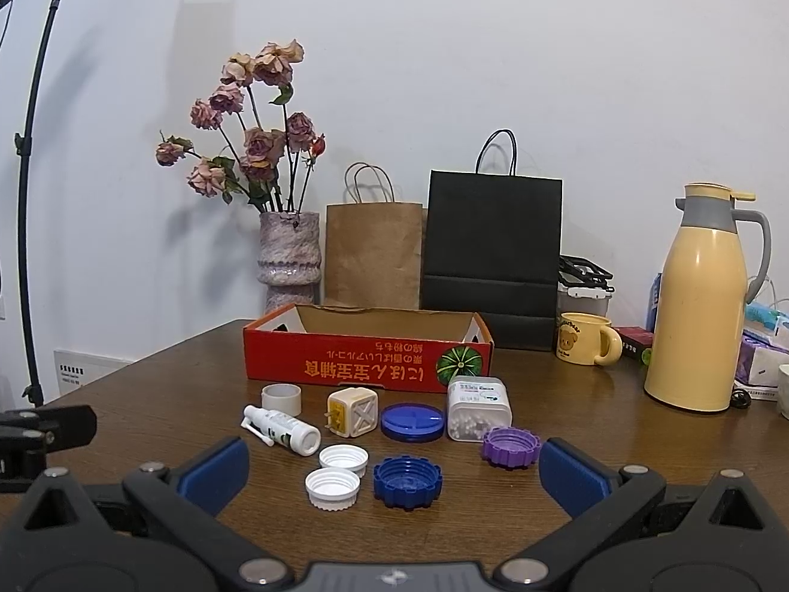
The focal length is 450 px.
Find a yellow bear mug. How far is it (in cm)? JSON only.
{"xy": [589, 339], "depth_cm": 71.9}
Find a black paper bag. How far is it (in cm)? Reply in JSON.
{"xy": [492, 239], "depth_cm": 79.7}
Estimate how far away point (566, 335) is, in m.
0.743
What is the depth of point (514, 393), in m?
0.582
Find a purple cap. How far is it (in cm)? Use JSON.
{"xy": [509, 447], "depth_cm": 38.2}
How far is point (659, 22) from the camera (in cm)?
71.6
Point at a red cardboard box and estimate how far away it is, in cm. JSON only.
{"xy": [299, 345], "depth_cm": 57.0}
